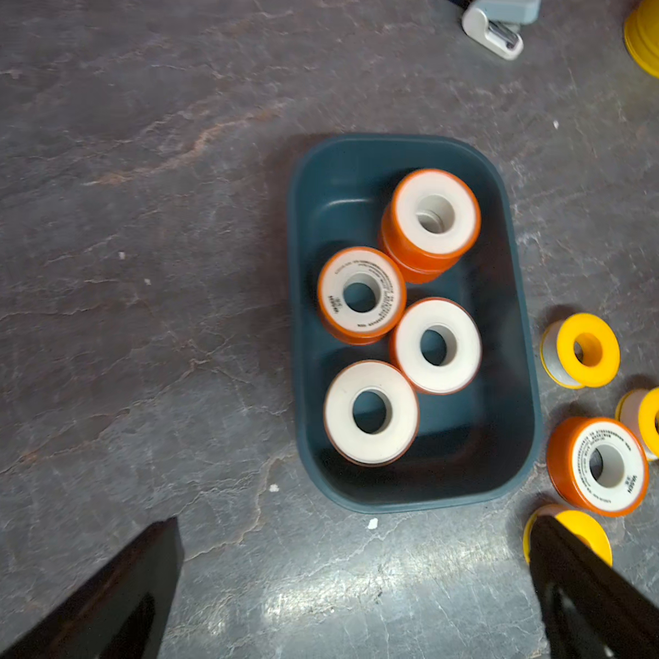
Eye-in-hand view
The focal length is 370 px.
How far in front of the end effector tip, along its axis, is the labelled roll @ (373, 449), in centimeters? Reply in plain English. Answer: The gripper's remaining advance to be level with the labelled roll @ (373, 449) is 13.8 cm.
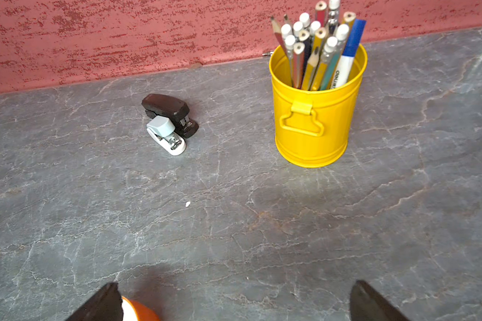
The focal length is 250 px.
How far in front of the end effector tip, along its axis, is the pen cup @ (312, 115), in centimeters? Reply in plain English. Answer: The gripper's remaining advance to be level with the pen cup @ (312, 115) is 16.1 cm.
